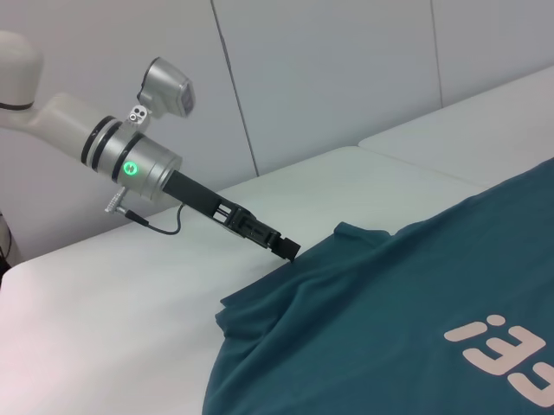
distance camera to the spot at <531, 326>:
15.9 inches.
distance camera to the pale wall at <345, 69>:
36.4 inches.
distance camera to the spot at <218, 176>:
35.7 inches.
